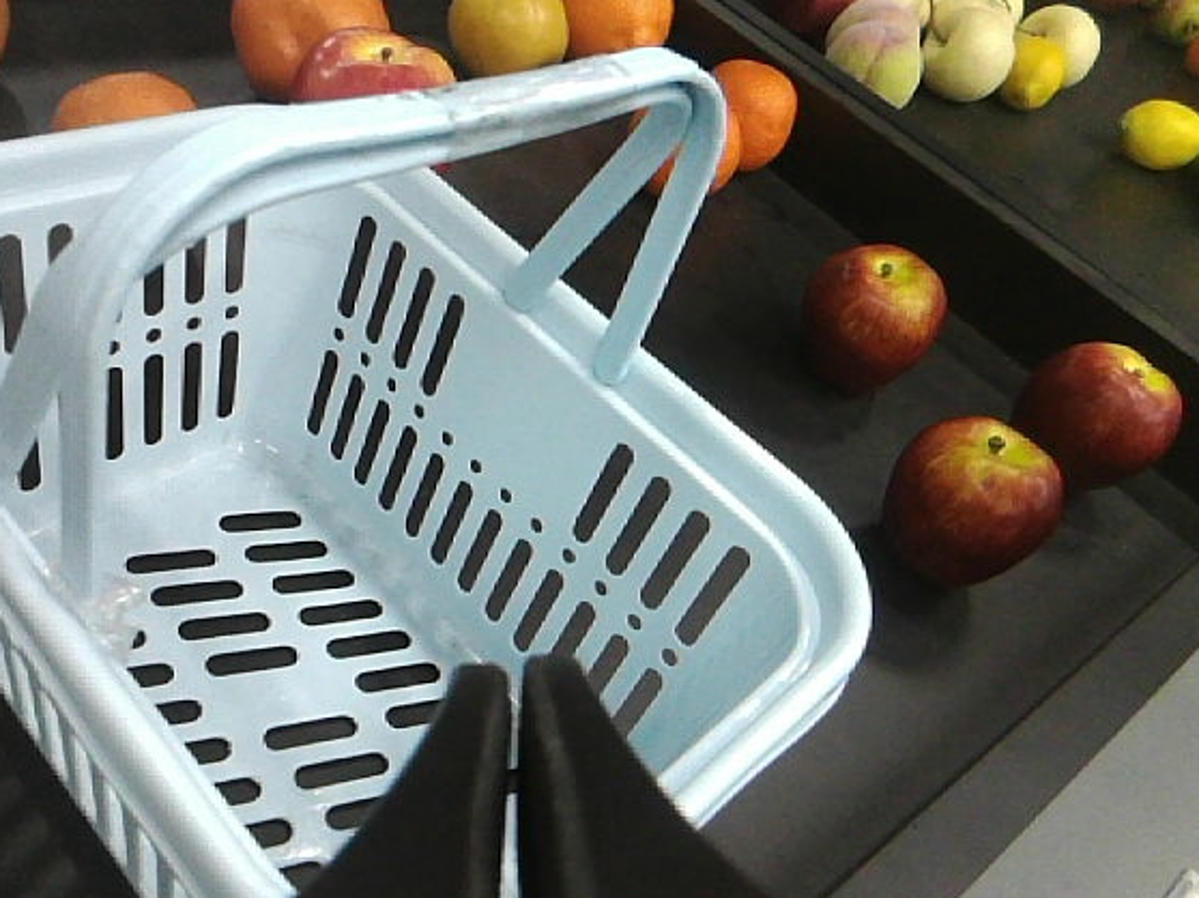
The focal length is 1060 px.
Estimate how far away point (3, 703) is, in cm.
36.3
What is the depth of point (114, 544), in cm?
41.0
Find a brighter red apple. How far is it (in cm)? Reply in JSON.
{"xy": [974, 490], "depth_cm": 48.7}
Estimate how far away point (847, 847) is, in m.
0.417
